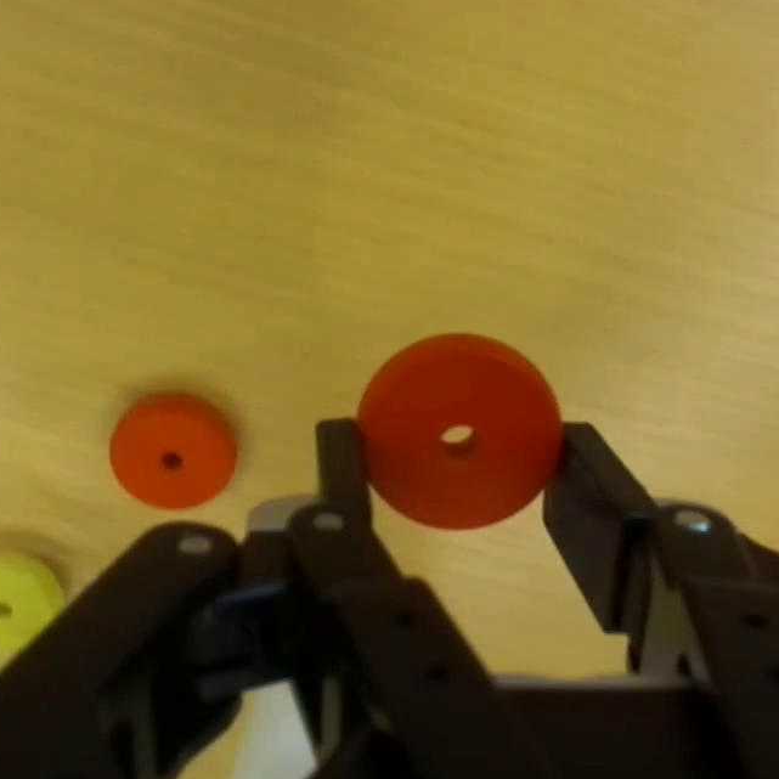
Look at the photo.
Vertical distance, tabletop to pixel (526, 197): 0 centimeters
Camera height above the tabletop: 23 centimeters
